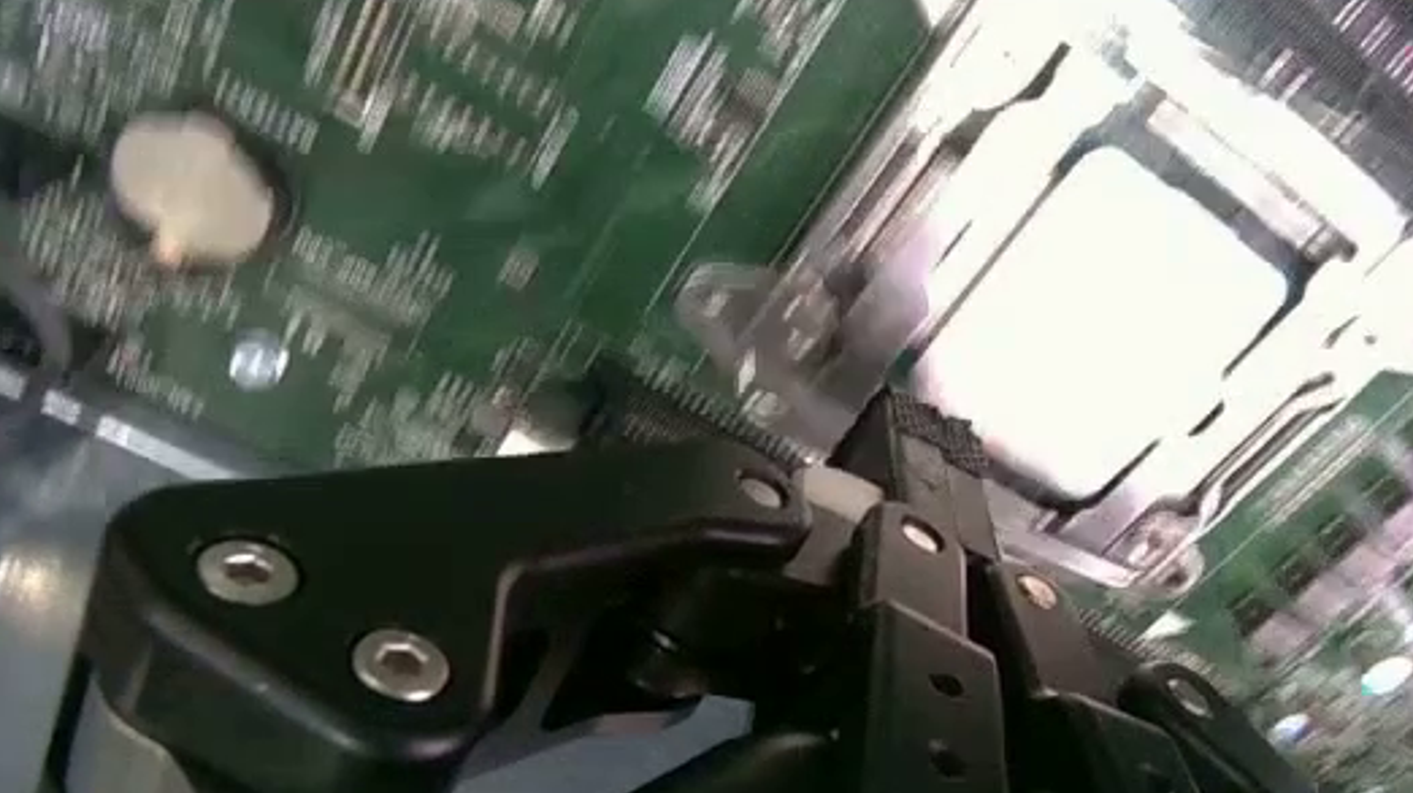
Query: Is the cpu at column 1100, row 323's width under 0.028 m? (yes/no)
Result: no
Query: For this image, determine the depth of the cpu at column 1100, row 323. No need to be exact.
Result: about 0.15 m
